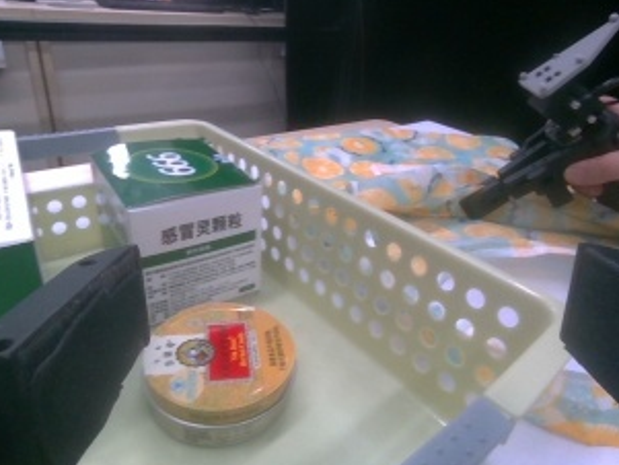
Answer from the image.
closer one (the round tin at 219,367, the spot at pixel 225,198)	The round tin at 219,367.
depth to the spot at pixel 373,142	573 millimeters.
farther target (the green-and-white box at 179,217, the spot at pixel 494,103)	The spot at pixel 494,103.
more remote of the spot at pixel 533,227 and the spot at pixel 165,48	The spot at pixel 165,48.
